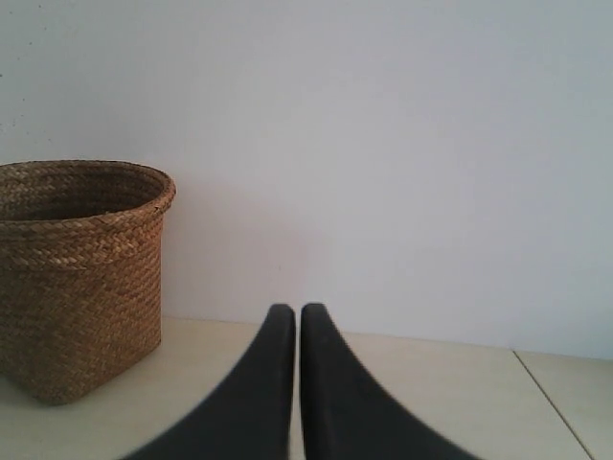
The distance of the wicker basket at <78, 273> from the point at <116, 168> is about 0.220 m.
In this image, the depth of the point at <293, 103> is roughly 0.624 m.
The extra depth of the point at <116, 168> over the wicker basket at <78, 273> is 0.179 m.
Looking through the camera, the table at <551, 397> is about 0.649 m away.
